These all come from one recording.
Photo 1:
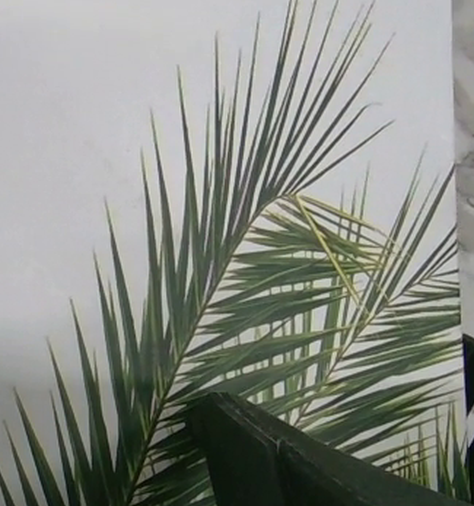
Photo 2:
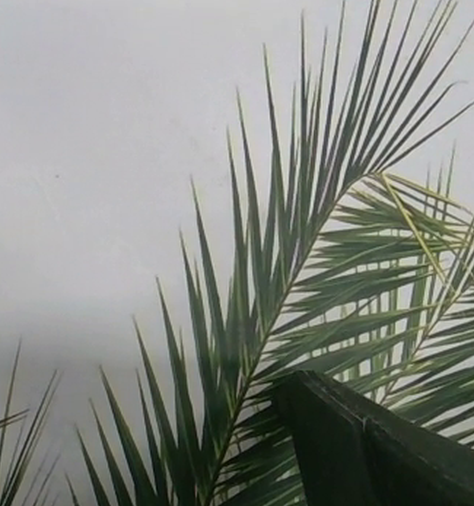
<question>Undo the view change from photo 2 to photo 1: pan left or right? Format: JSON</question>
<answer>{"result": "left"}</answer>
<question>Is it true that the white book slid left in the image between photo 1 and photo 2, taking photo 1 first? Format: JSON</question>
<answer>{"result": "no"}</answer>
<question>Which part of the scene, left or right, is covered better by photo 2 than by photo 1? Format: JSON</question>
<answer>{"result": "left"}</answer>
